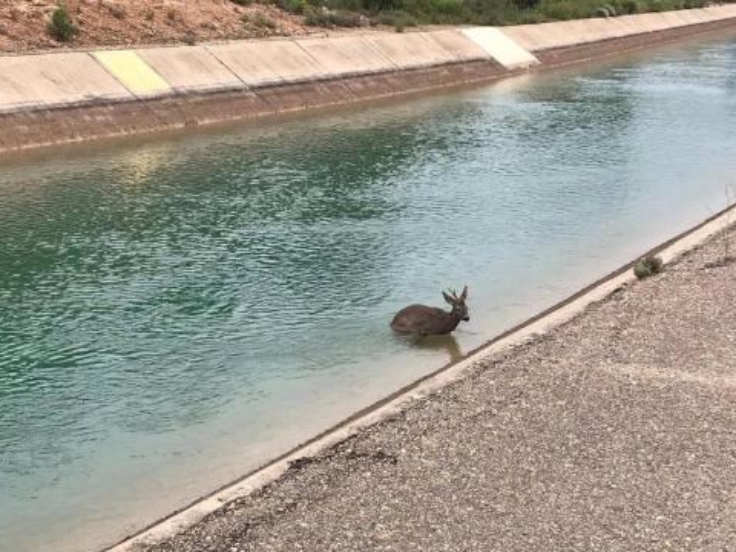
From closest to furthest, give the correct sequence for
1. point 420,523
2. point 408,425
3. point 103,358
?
point 420,523
point 408,425
point 103,358

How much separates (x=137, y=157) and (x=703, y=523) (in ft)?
69.2

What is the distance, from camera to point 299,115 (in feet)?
108

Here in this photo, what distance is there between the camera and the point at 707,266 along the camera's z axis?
13.5 meters

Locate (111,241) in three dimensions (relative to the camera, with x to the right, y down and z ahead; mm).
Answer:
(-4343, -584, 17936)

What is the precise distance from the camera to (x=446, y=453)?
7.94 m

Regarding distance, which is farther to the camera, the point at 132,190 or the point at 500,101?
the point at 500,101

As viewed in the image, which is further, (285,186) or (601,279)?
(285,186)

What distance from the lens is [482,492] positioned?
7257 mm

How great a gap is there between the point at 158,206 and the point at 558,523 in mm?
15116

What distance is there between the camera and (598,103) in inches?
1430

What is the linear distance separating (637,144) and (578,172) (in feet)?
14.9

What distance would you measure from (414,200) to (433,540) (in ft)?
48.1

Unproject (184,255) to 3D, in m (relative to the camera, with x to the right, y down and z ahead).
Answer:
(-2.94, -0.33, 16.98)

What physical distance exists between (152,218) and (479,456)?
42.3ft

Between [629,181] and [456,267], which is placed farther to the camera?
[629,181]

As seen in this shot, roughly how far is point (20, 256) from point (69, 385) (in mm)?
6151

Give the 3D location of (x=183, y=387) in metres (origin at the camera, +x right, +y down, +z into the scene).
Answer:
(-1.99, 1.20, 11.39)

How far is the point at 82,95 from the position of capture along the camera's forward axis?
93.5 ft

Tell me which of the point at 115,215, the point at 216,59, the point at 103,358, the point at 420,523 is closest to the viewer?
the point at 420,523

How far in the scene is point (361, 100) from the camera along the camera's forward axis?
120 ft

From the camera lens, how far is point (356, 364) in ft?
38.9

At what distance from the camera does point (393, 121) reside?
1259 inches
